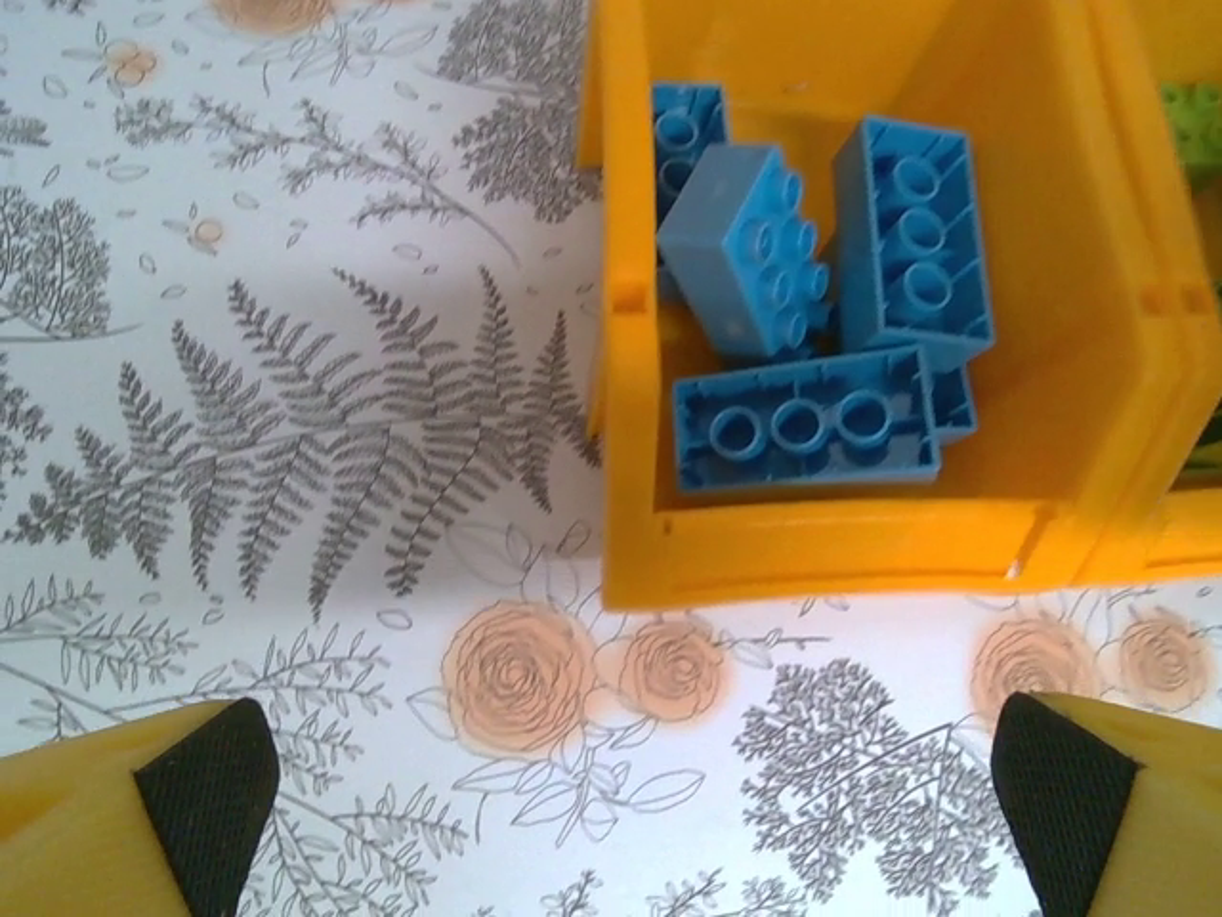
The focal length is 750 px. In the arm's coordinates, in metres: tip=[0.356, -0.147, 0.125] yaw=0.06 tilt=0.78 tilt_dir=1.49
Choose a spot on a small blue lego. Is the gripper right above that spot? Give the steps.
Small blue lego: pixel (736, 243)
Going straight down, the gripper lands at: (574, 718)
Offset right in the picture ≈ 0.032 m
Offset up in the picture ≈ 0.102 m
Picture right, in the arm's axes = (cos(yaw), sin(yaw)) = (cos(0.06), sin(0.06)) = (0.998, 0.060)
Picture up, in the arm's axes = (-sin(yaw), cos(yaw)) = (-0.060, 0.998)
Move = offset right * picture right + offset up * picture up = 0.032 * (0.998, 0.060) + 0.102 * (-0.060, 0.998) = (0.026, 0.104) m
New position = tip + move = (0.356, -0.147) + (0.026, 0.104) = (0.382, -0.043) m
Length of the move = sqrt(0.026^2 + 0.104^2) = 0.107 m
Lined up (within 0.02 m)? 0.107 >= 0.02, so no
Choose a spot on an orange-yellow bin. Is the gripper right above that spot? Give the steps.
Orange-yellow bin: pixel (1096, 386)
Going straight down, the gripper lands at: (574, 718)
Offset right in the picture ≈ 0.111 m
Offset up in the picture ≈ 0.068 m
Picture right, in the arm's axes = (cos(yaw), sin(yaw)) = (cos(0.06), sin(0.06)) = (0.998, 0.060)
Picture up, in the arm's axes = (-sin(yaw), cos(yaw)) = (-0.060, 0.998)
Move = offset right * picture right + offset up * picture up = 0.111 * (0.998, 0.060) + 0.068 * (-0.060, 0.998) = (0.107, 0.075) m
New position = tip + move = (0.356, -0.147) + (0.107, 0.075) = (0.463, -0.072) m
Length of the move = sqrt(0.107^2 + 0.075^2) = 0.131 m
Lined up (within 0.02 m)? 0.131 >= 0.02, so no
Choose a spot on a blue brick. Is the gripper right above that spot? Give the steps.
Blue brick: pixel (909, 243)
Going straight down, the gripper lands at: (574, 718)
Offset right in the picture ≈ 0.082 m
Offset up in the picture ≈ 0.113 m
Picture right, in the arm's axes = (cos(yaw), sin(yaw)) = (cos(0.06), sin(0.06)) = (0.998, 0.060)
Picture up, in the arm's axes = (-sin(yaw), cos(yaw)) = (-0.060, 0.998)
Move = offset right * picture right + offset up * picture up = 0.082 * (0.998, 0.060) + 0.113 * (-0.060, 0.998) = (0.075, 0.118) m
New position = tip + move = (0.356, -0.147) + (0.075, 0.118) = (0.431, -0.029) m
Length of the move = sqrt(0.075^2 + 0.118^2) = 0.140 m
Lined up (within 0.02 m)? 0.140 >= 0.02, so no
